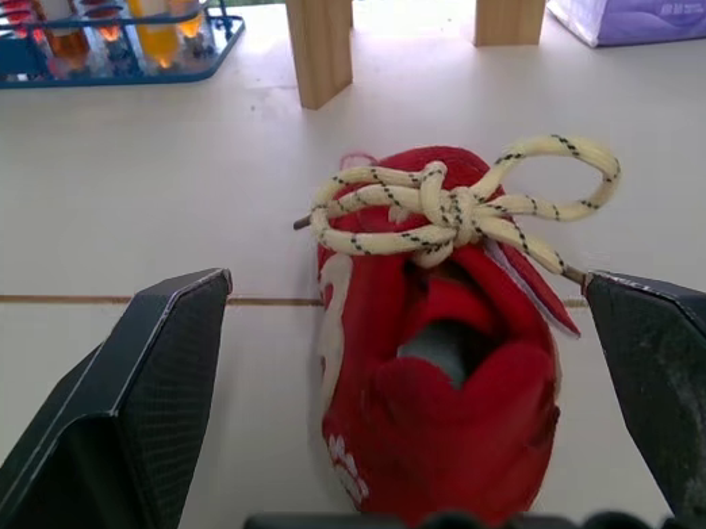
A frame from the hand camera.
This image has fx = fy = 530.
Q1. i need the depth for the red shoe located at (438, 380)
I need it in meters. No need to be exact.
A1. 0.11m

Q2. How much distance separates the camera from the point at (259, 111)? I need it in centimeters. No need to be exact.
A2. 36cm

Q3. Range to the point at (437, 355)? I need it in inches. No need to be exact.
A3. 5in

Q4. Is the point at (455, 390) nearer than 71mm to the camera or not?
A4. no

